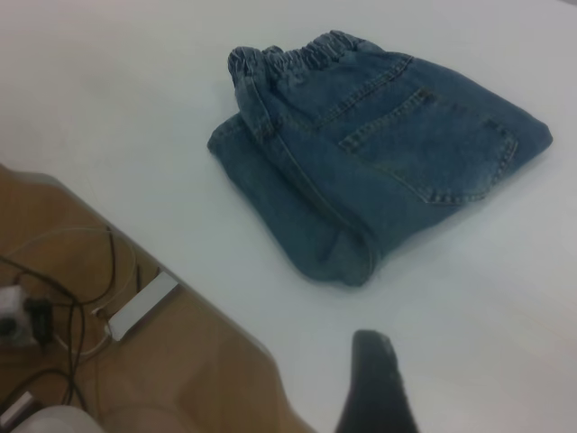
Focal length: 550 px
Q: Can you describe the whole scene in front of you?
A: A folded piece of blue denim clothing with an elastic waistband and a pocket lies on a white surface. To the left, below the edge of the surface, there are cables and some white items on a brown floor. A blurry dark shape pokes in at the bottom of the view.
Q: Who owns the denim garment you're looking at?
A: I can't tell from the photo who owns it.
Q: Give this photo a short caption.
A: Folded denim on a white table
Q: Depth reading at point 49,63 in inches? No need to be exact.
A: 25
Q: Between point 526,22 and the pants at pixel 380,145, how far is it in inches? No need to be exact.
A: 10
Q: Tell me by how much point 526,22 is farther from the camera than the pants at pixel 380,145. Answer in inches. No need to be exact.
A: 4
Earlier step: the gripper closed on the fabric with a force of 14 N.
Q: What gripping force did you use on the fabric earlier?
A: I used a force of 14 N.
